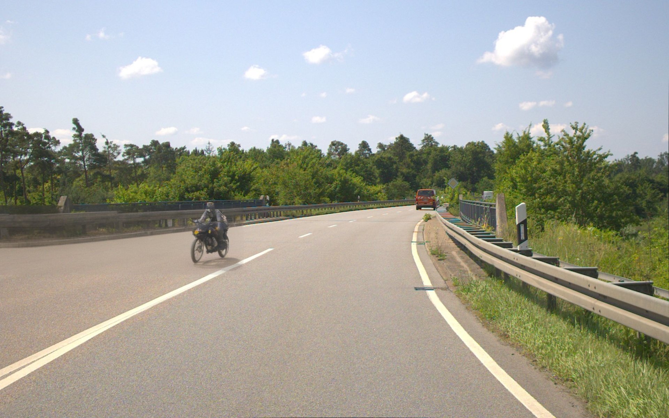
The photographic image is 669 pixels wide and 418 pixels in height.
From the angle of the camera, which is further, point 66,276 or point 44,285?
point 66,276

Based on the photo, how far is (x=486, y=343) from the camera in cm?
1222

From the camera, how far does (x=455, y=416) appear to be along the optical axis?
8.15 m

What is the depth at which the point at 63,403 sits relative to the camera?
336 inches

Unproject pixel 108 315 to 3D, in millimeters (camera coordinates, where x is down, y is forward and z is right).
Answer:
(1333, 14434, -2700)

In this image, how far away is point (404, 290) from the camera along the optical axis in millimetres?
18471

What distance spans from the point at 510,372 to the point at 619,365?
117 cm

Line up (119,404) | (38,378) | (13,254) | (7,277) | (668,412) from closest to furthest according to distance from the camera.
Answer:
1. (668,412)
2. (119,404)
3. (38,378)
4. (7,277)
5. (13,254)

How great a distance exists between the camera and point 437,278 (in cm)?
2048

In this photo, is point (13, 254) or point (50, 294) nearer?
point (50, 294)

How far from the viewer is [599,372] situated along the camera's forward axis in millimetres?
9179

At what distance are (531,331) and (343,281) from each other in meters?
8.19

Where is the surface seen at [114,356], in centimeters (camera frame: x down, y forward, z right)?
(138, 1091, -199)

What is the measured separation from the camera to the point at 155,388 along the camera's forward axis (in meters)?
9.18

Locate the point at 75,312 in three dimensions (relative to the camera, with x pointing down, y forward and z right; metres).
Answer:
(1.33, 14.84, -3.20)

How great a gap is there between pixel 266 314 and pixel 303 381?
16.8ft

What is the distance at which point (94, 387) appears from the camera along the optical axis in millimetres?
9272

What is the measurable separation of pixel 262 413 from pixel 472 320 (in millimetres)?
6323

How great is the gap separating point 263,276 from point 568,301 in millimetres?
10082

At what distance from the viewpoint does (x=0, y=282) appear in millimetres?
19149

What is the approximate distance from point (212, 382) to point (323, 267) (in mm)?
13958

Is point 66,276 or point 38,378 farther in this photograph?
point 66,276

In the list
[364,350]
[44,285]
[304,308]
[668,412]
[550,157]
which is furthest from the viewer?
[550,157]
